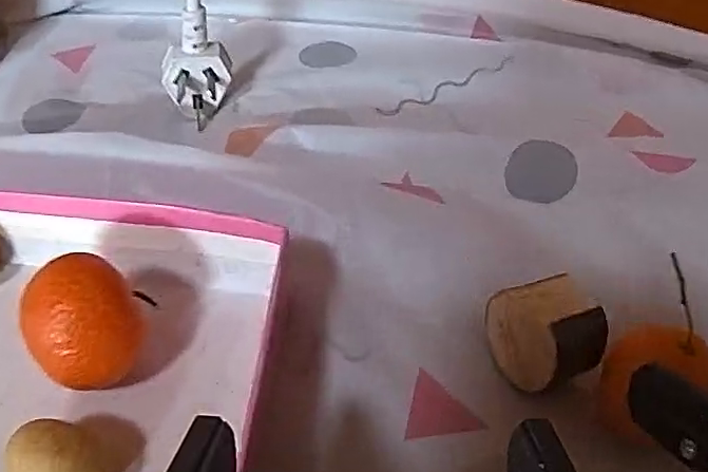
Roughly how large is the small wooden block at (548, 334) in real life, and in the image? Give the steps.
Actual size ≈ 3.2 cm
Edges: (529, 283), (565, 380)
Size in the image = √((565 - 529)² + (380 - 283)²) = 103 px
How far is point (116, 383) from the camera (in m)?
0.183
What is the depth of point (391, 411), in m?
0.189
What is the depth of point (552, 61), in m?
0.335
